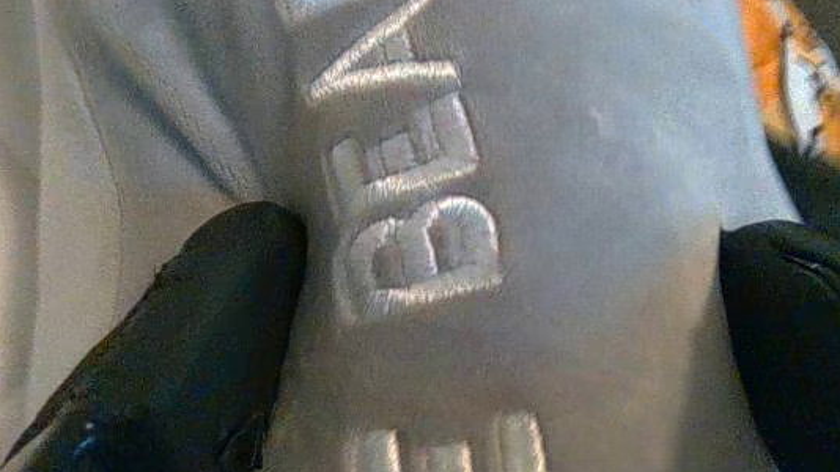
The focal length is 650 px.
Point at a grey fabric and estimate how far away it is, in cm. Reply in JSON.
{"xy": [582, 13], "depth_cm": 9.6}
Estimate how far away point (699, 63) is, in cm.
10.5
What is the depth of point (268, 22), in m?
0.100
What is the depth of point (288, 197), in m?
0.100
